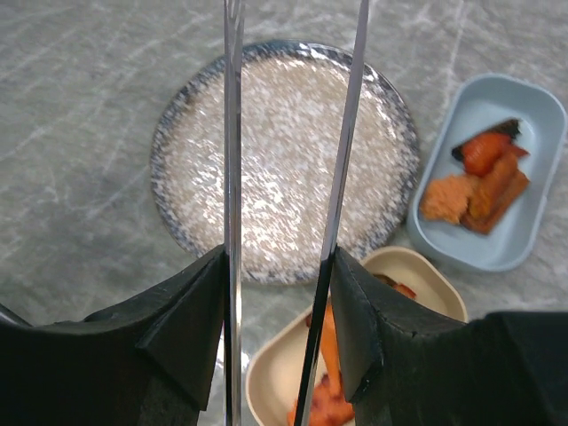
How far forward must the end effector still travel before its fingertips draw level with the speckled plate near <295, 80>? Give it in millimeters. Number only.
282
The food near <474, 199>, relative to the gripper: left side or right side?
right
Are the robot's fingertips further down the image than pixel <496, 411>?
No
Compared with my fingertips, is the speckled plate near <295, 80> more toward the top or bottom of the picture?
Top
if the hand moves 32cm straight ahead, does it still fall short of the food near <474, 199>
No
